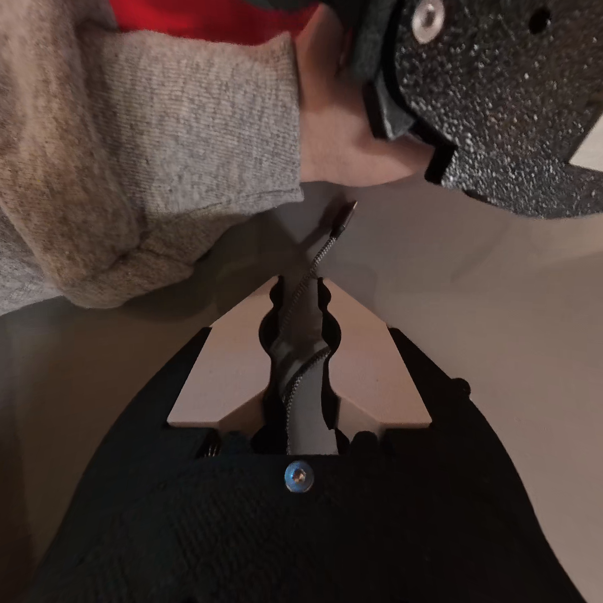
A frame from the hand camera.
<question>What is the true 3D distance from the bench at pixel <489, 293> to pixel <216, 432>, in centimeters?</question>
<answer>Around 18.7 cm</answer>
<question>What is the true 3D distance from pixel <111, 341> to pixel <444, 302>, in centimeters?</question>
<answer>Around 20.1 cm</answer>
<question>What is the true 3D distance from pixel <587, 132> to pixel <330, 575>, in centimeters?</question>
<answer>Around 10.7 cm</answer>
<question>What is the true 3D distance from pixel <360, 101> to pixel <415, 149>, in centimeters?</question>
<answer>Around 2.5 cm</answer>
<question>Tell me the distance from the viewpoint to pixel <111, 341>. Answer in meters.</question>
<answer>Around 0.139 m</answer>
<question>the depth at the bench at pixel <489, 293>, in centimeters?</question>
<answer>Around 17.1 cm</answer>
